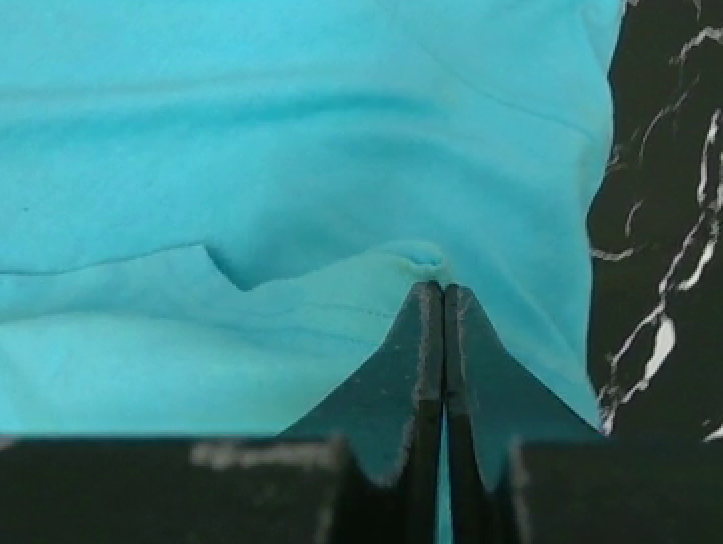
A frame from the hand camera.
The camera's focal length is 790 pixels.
So how far away from us is the point at (470, 227) in this picture? Round it. -> 0.30 meters
How far does the camera sit from the point at (164, 67)? Round it. -> 0.29 meters
From the camera, how far is the point at (72, 179)? Round it. -> 0.28 meters
For this image, determine the depth of the point at (30, 139). Round it. -> 0.28 meters
how about the point at (184, 303), is it farther than 0.5 meters from the camera
Yes or no? -> no
Camera-to-point at (32, 335) range? Round it. -> 0.26 meters
Using depth, how far is the point at (32, 335) from the point at (164, 67)? Round it. -> 0.10 meters
Quick sanity check: the point at (288, 173) more than 0.12 meters out from the camera? Yes or no? -> yes
